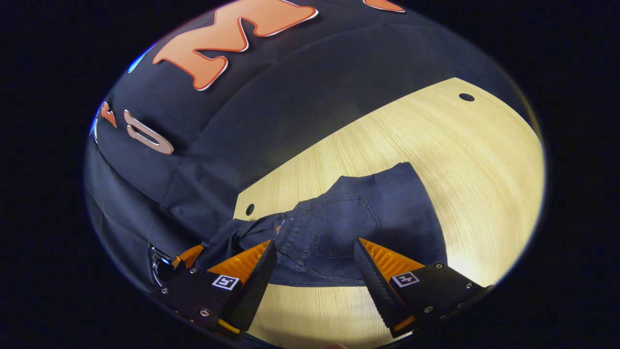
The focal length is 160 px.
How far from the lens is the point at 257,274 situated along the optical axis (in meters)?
0.084

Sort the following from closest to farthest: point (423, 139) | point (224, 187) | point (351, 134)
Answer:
1. point (423, 139)
2. point (351, 134)
3. point (224, 187)

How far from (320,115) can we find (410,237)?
41.3 centimetres

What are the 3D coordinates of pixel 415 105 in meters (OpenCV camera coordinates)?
(0.320, -0.252, 0.345)

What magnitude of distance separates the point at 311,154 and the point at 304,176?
0.092m

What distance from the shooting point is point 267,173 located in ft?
2.047

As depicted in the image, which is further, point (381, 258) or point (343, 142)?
point (343, 142)

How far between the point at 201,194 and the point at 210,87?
531 millimetres

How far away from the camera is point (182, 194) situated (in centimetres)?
52.5

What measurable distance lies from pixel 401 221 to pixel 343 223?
3.76 inches

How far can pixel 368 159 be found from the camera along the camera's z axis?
1.195 feet

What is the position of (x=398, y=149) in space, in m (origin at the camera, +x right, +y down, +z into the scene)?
(0.210, -0.080, 0.323)

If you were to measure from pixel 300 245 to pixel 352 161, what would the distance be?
265 millimetres

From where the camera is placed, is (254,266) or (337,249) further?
(337,249)

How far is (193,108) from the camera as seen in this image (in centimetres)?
29.8

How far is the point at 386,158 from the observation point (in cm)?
33.2

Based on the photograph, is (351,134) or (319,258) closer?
(319,258)

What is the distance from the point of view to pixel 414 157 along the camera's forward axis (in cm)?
28.4

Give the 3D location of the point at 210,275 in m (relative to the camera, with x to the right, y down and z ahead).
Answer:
(-0.062, 0.068, 0.062)

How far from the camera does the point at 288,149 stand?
1.721 feet

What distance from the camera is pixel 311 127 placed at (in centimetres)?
45.8

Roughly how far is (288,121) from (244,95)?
0.158m

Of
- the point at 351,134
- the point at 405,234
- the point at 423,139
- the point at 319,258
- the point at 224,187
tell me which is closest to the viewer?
the point at 405,234
